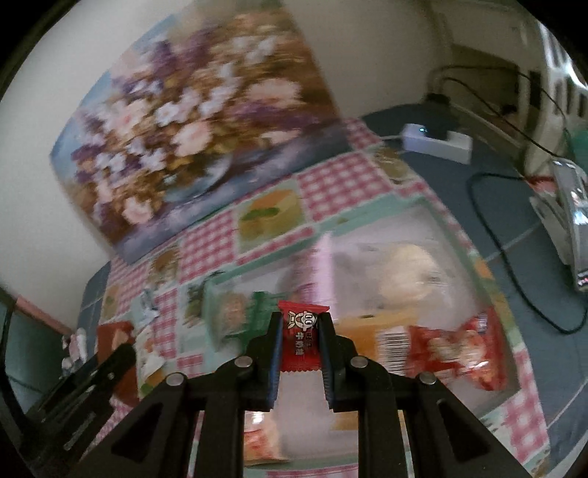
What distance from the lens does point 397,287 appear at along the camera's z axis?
17.6cm

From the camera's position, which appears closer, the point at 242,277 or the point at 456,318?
the point at 456,318

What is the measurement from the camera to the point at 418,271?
173mm

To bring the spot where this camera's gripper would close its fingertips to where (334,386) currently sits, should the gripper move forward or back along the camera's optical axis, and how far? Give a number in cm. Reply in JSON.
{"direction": "back", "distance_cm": 6.0}

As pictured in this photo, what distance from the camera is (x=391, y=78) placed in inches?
13.47

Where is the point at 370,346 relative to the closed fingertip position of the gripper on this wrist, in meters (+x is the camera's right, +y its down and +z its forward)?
(0.053, 0.029, 0.024)

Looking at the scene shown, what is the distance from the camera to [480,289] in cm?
15.8

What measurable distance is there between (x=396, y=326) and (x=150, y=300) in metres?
0.389

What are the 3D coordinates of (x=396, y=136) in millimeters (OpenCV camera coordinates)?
(174, -217, 331)

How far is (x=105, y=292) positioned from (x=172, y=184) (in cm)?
42.2

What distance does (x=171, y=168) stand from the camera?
34.4cm

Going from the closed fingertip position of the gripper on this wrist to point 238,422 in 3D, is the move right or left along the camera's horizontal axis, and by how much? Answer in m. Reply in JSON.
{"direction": "left", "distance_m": 0.018}

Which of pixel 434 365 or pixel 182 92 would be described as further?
pixel 182 92

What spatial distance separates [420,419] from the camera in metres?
0.051

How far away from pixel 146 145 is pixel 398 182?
0.431 meters

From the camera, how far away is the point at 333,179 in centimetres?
33.2

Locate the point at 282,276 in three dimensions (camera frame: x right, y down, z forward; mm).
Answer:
(-19, 21, 272)

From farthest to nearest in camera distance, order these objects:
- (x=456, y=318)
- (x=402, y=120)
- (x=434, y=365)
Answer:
(x=402, y=120), (x=456, y=318), (x=434, y=365)

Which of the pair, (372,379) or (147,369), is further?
(147,369)

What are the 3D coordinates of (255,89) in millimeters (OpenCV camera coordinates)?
(-66, -266, 279)

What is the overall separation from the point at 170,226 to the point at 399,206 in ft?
1.400

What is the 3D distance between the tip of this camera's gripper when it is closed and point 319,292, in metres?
0.070

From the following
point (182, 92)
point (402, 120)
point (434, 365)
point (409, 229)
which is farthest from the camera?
point (402, 120)

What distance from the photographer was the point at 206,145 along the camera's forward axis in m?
0.329

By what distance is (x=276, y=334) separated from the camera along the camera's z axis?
0.322 ft

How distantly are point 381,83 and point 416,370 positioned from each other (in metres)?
0.517

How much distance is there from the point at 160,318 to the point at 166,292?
0.050m
